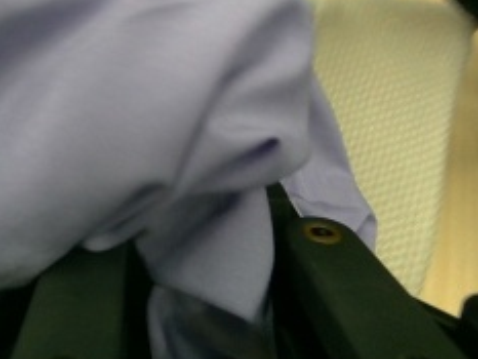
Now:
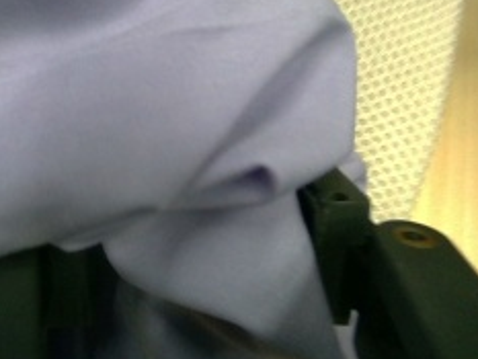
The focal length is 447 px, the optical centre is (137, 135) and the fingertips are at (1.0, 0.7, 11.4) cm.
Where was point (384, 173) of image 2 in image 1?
[394, 260]
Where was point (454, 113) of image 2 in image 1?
[453, 213]
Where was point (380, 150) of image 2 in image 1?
[388, 241]
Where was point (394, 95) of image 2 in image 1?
[397, 195]
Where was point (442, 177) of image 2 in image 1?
[444, 269]
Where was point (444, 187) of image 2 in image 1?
[446, 279]
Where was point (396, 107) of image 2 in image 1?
[400, 205]
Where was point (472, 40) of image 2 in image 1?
[468, 147]
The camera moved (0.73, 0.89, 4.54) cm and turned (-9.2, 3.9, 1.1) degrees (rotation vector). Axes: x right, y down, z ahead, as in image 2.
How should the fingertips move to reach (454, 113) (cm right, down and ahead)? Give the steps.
In image 1: (453, 213)
Lens distortion: small
Corrected for the turn = (453, 213) rotated by (9.2, -3.9, -1.1) degrees = (406, 133)
Parallax in x = 406 - 454 = -48 px
Pixels from centre = 406 - 137 = 269 px
Depth = (focal length · move right - pixels from centre · move ahead) / parallax = (447 · 0.73 - 269 · 4.54) / (-48) = (326.31 - 1221.26) / (-48) = -894.95 / (-48) = 18.6 cm
Right of the camera = (x - centre x) · depth / focal length = (454 - 137) · 18.6 / 447 = 13.2 cm
Down from the camera = (y - centre y) · depth / focal length = (113 - 135) · 18.6 / 447 = -0.9 cm
From the fingertips = (right, down, depth) - fingertips = (13.2, -0.9, 18.6) - (1.0, 0.7, 11.4) = (12.2, -1.6, 7.2) cm
Would closing now pinch that exact spot? no
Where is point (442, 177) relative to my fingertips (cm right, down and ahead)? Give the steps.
In image 1: (444, 269)
Lens distortion: small
Corrected for the turn = (444, 269) rotated by (9.2, -3.9, -1.1) degrees = (394, 185)
Parallax in x = 394 - 442 = -48 px
Pixels from centre = 394 - 137 = 257 px
Depth = (focal length · move right - pixels from centre · move ahead) / parallax = (447 · 0.73 - 257 · 4.54) / (-48) = (326.31 - 1166.78) / (-48) = -840.47 / (-48) = 17.5 cm
Right of the camera = (x - centre x) · depth / focal length = (442 - 137) · 17.5 / 447 = 11.9 cm
Down from the camera = (y - centre y) · depth / focal length = (177 - 135) · 17.5 / 447 = 1.6 cm
From the fingertips = (right, down, depth) - fingertips = (11.9, 1.6, 17.5) - (1.0, 0.7, 11.4) = (10.9, 0.9, 6.1) cm
Would closing now pinch that exact spot? no
